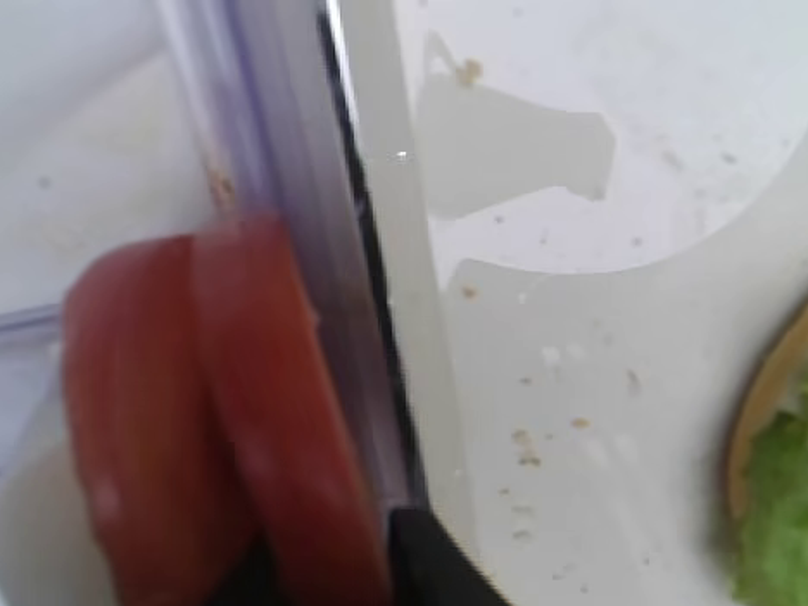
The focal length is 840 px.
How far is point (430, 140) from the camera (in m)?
0.13
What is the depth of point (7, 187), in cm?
13.4
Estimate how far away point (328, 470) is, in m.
0.09
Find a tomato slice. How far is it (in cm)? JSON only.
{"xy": [151, 449], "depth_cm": 8.7}
